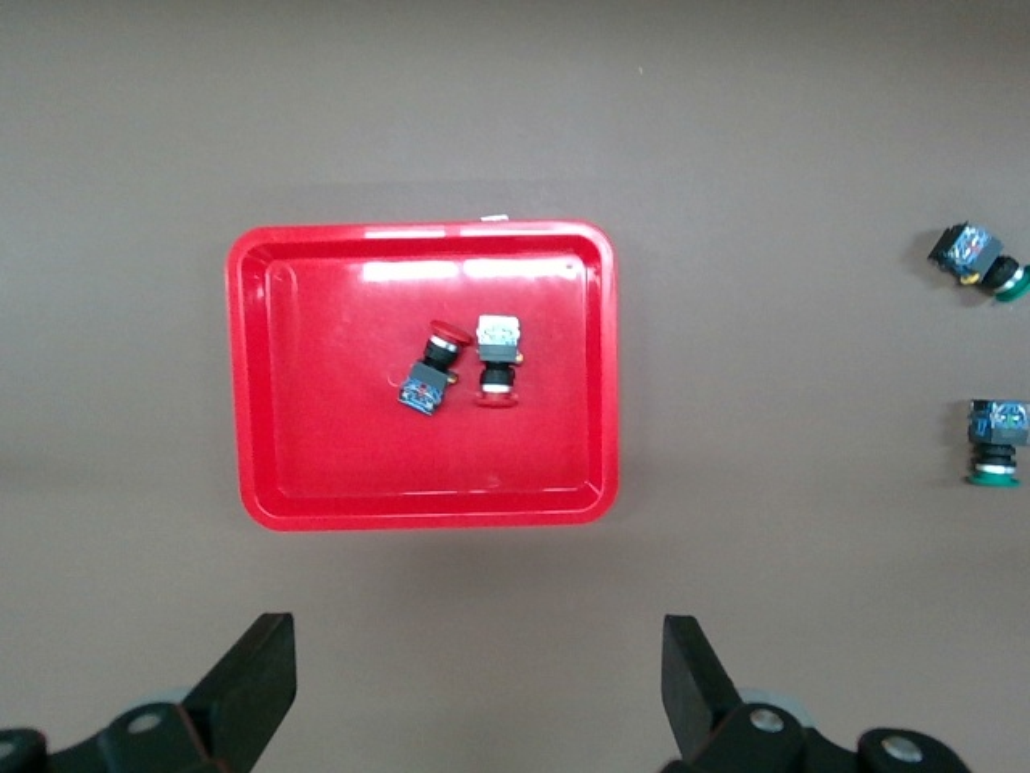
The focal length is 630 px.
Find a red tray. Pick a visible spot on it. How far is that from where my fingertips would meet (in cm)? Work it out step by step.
Where the fingertips would meet: pixel (480, 629), depth ≈ 16.4 cm
Red tray: pixel (333, 305), depth ≈ 55.5 cm
Ahead = object depth − fingertip depth = 55.5 − 16.4 = 39.1 cm
Right of the fingertips ≈ -15.5 cm
Down from the fingertips ≈ -14.1 cm
Straight-line distance = √(ahead² + right² + down²) = √(39.1² + (-15.5)² + (-14.1)²) = 44.4 cm
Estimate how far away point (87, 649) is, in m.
0.583
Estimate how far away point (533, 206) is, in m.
0.552
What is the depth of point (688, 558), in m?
0.582
